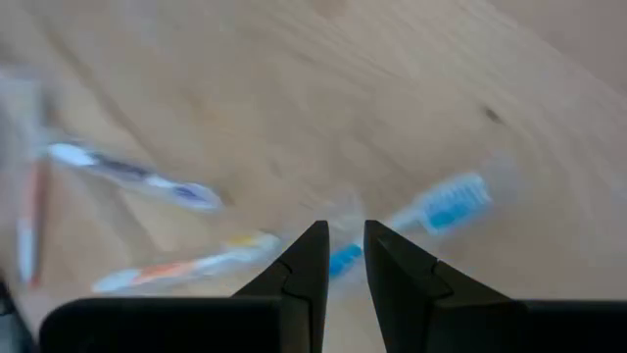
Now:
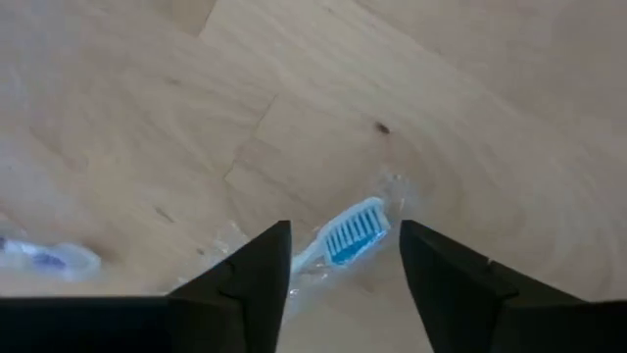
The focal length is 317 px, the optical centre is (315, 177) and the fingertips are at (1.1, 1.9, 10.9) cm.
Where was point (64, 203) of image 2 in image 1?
[193, 148]
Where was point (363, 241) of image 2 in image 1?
[462, 209]
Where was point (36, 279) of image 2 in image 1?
[171, 208]
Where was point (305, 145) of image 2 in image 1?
[414, 122]
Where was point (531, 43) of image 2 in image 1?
out of view
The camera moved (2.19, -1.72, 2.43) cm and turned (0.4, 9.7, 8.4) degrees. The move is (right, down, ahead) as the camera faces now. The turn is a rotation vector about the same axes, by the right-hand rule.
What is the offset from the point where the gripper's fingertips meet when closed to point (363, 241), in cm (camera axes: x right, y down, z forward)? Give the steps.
Match in image 1: (462, 209)
Lens distortion: small
Corrected for the turn = (462, 209) rotated by (-0.4, -9.7, -8.4) degrees = (404, 192)
Shift in y = 192 - 241 = -49 px
Pixels from centre = 192 - 177 = 15 px
Depth = (focal length × move down - pixels from centre × move ahead) / shift = (317 × (-1.72) - 15 × 2.43) / (-49) = (-545.24 - 36.45) / (-49) = -581.69 / (-49) = 11.9 cm
Right of the camera = (x - centre x) × depth / focal length = (363 - 315) × 11.9 / 317 = 1.8 cm
Down from the camera = (y - centre y) × depth / focal length = (241 - 177) × 11.9 / 317 = 2.4 cm
Offset = (right, down, depth) - fingertips = (1.8, 2.4, 11.9) - (1.1, 1.9, 10.9) = (0.7, 0.5, 1.0) cm
If I closed now, would that point be between the fingertips? maybe
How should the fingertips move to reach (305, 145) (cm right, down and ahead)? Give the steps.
Match in image 1: (414, 122)
Lens distortion: small
Corrected for the turn = (414, 122) rotated by (-0.4, -9.7, -8.4) degrees = (349, 117)
Shift in x = 349 - 305 = 44 px
Pixels from centre = 349 - 315 = 34 px
Depth = (focal length × move right - pixels from centre × move ahead) / shift = (317 × 2.19 - 34 × 2.43) / 44 = (694.23 - 82.62) / 44 = 611.61 / 44 = 13.9 cm
Right of the camera = (x - centre x) × depth / focal length = (305 - 315) × 13.9 / 317 = -0.4 cm
Down from the camera = (y - centre y) × depth / focal length = (145 - 177) × 13.9 / 317 = -1.4 cm
Offset = (right, down, depth) - fingertips = (-0.4, -1.4, 13.9) - (1.1, 1.9, 10.9) = (-1.5, -3.3, 3.0) cm
If I closed now, would that point be between the fingertips? no
